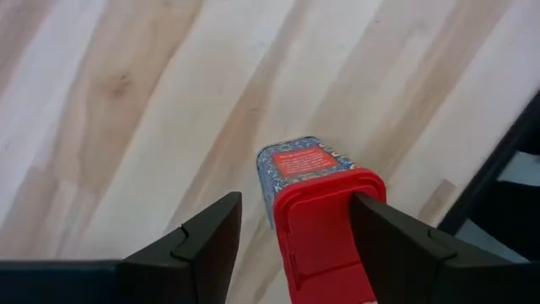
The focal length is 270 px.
range to the blue patterned label: 13.4 centimeters
vertical end effector jog to the blue patterned label in wrist frame: 0.7 centimeters up
